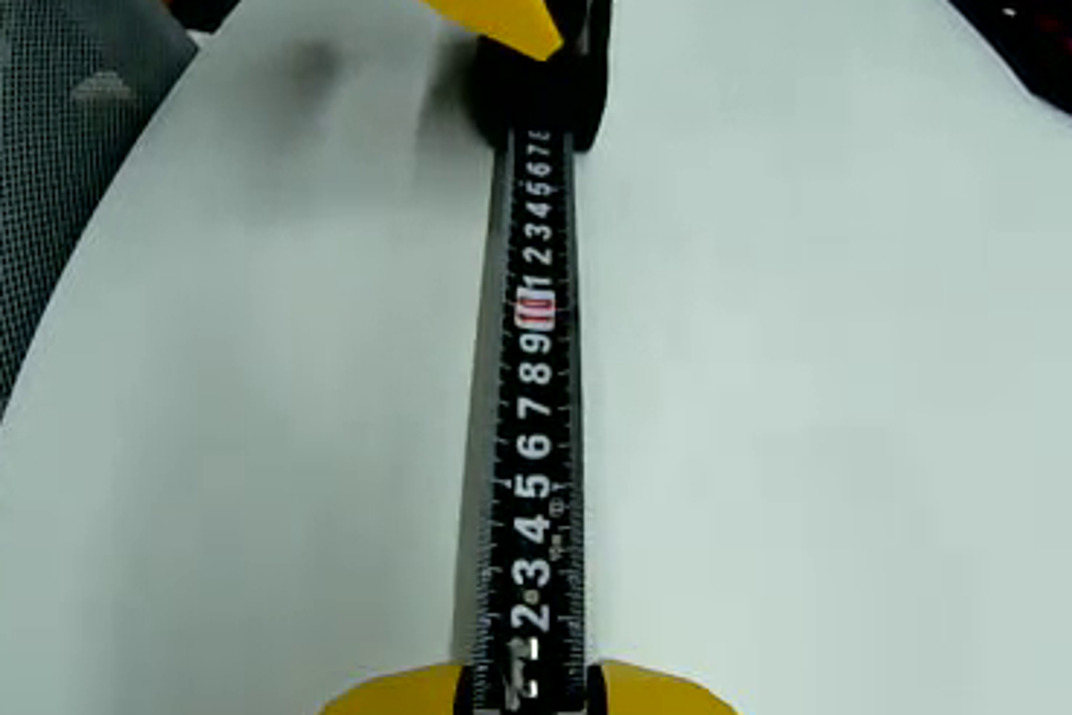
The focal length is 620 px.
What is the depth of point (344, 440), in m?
0.161
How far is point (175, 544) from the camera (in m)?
0.143
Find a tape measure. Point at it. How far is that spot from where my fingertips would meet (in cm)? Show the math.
Where the fingertips would meet: pixel (548, 641), depth ≈ 12.5 cm
Tape measure: pixel (533, 576), depth ≈ 12.0 cm
Ahead = object depth − fingertip depth = 12.0 − 12.5 = -0.5 cm
Right of the fingertips ≈ -0.3 cm
Down from the fingertips ≈ -1.8 cm
Total distance = √(ahead² + right² + down²) = √((-0.5)² + (-0.3)² + (-1.8)²) = 1.9 cm
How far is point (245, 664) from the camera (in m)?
0.128
